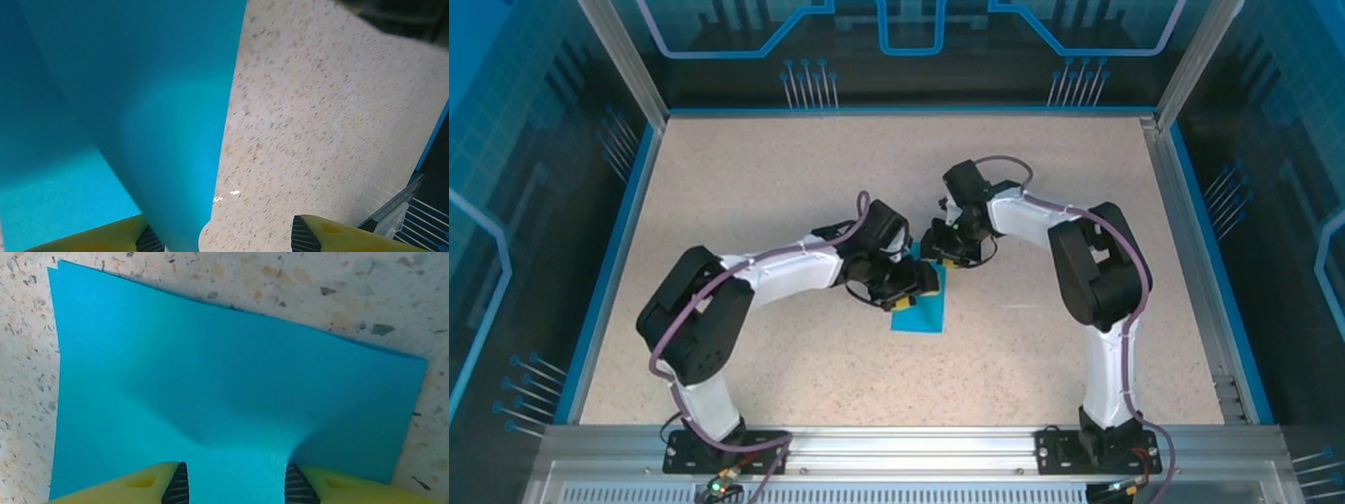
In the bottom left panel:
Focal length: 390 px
[request] In camera terms, does the TCP go up or down to point at the sheet at 233,382? Answer in a sentence.
[reply] Camera frame says up.
[request] From the tips of the fingers, how far forward along the approach axis is the sheet at 233,382? Answer in a sentence.
[reply] It's 8 millimeters.
